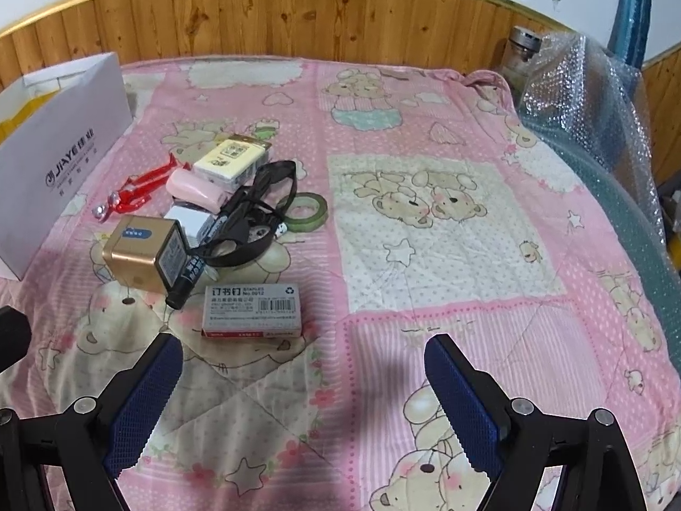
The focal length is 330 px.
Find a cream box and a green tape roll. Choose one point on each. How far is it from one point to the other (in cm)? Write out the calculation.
Cream box: pixel (228, 158), depth ≈ 33.8 cm
Green tape roll: pixel (306, 211), depth ≈ 31.6 cm
Difference in the image plane ≈ 10.3 cm
Depth difference = 33.8 - 31.6 = 2.2 cm
Distance = √(difference in the image plane² + depth difference²) = √(10.3² + 2.2²) = 10.5 cm
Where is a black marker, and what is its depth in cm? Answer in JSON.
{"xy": [195, 266], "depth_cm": 25.4}
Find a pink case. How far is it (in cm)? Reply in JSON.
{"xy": [194, 190], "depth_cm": 29.1}
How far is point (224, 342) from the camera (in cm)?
22.6
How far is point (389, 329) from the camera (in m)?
0.239
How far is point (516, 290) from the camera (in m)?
0.259
